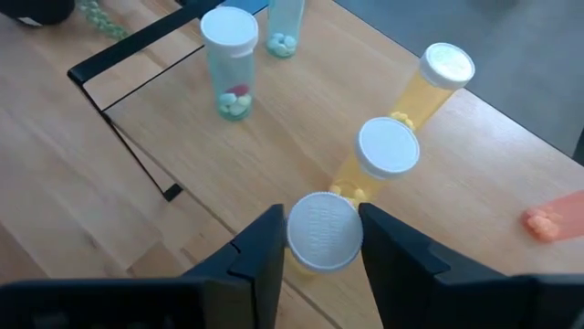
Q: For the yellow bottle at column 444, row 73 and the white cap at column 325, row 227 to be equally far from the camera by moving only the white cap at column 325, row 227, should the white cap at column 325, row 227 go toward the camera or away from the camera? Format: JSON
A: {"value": "away from the camera"}
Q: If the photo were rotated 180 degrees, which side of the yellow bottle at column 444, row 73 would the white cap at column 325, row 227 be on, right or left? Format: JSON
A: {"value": "right"}
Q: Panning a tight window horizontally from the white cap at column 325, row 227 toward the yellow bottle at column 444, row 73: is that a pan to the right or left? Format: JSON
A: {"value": "right"}
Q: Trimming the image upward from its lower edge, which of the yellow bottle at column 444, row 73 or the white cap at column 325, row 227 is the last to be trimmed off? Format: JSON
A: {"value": "the yellow bottle"}
